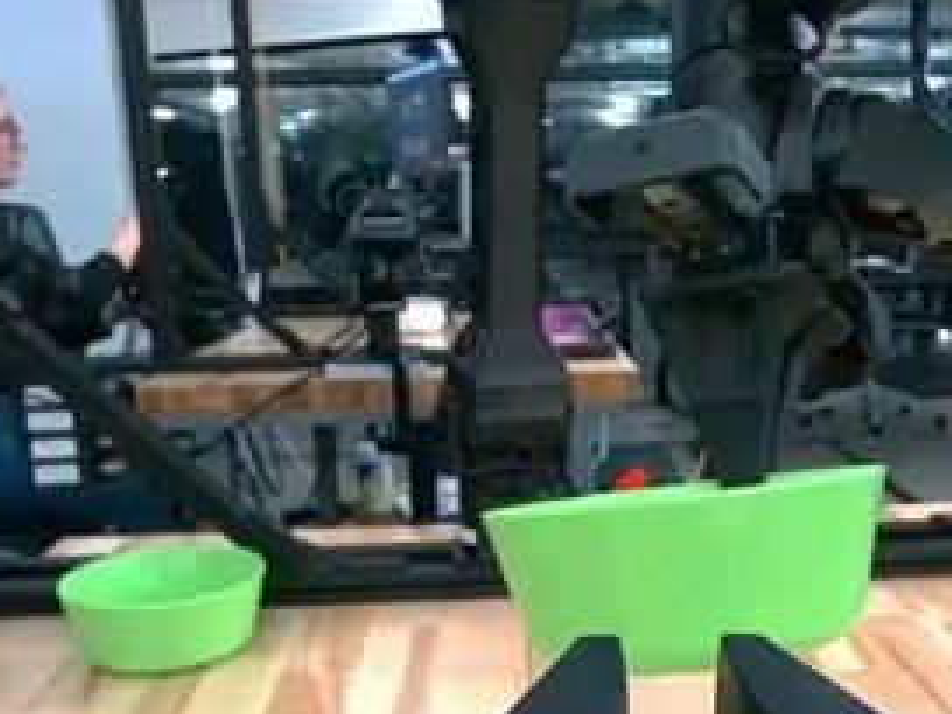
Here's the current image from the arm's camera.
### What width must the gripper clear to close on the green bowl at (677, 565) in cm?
4.8 centimetres

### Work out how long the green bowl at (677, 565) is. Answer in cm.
9.5 centimetres

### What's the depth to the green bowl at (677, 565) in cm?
28.8 centimetres

